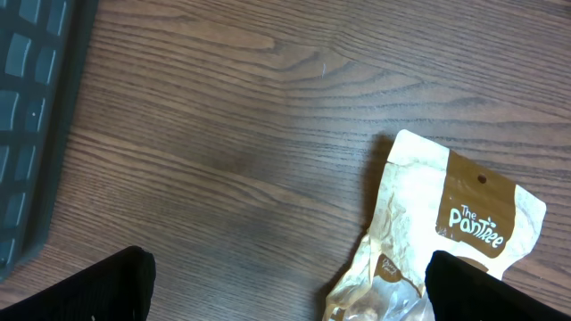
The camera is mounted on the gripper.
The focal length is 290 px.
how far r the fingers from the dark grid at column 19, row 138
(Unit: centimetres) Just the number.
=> 21.7
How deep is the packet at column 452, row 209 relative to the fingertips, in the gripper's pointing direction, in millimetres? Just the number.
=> 98
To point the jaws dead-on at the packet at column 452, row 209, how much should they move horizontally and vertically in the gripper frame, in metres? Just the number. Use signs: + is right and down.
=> (0.119, 0.048)
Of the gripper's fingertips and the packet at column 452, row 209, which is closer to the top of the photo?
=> the packet at column 452, row 209
